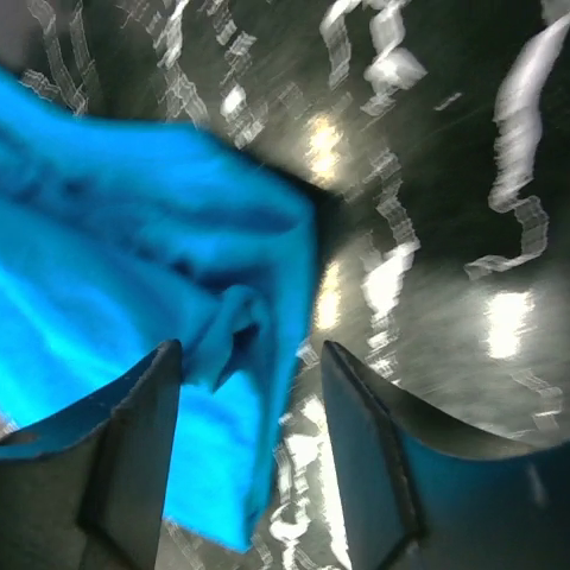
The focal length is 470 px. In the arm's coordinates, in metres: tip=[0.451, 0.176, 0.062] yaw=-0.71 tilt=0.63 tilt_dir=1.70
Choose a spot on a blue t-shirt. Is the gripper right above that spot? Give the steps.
Blue t-shirt: at (97, 263)
Spot straight below the gripper: (298, 300)
Offset right in the image: about -0.068 m
Offset up in the image: about 0.015 m
Image right, in the arm's axes = (cos(yaw), sin(yaw)) = (cos(-0.71), sin(-0.71)) = (0.758, -0.652)
Image up, in the arm's axes = (-sin(yaw), cos(yaw)) = (0.652, 0.758)
Move = offset right * image right + offset up * image up = -0.068 * (0.758, -0.652) + 0.015 * (0.652, 0.758) = (-0.042, 0.056) m
Goal = tip + move = (0.451, 0.176) + (-0.042, 0.056) = (0.409, 0.232) m
Length of the move = sqrt((-0.042)^2 + 0.056^2) = 0.070 m
Lined up (within 0.02 m)? 0.070 >= 0.02, so no
